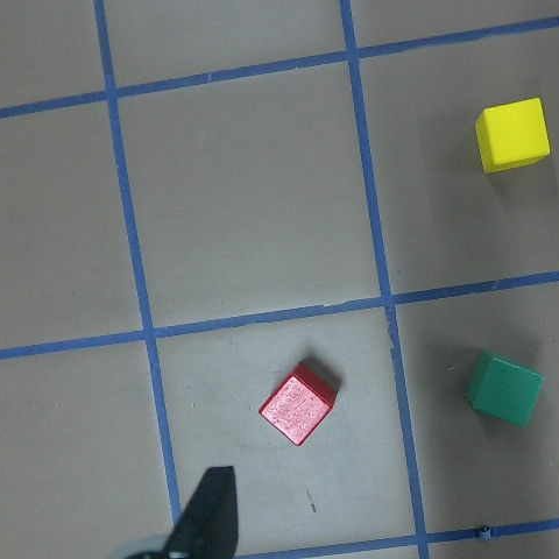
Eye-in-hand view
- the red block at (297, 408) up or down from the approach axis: down
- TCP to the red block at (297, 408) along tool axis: 315 millimetres
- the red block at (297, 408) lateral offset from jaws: 66 millimetres to the left
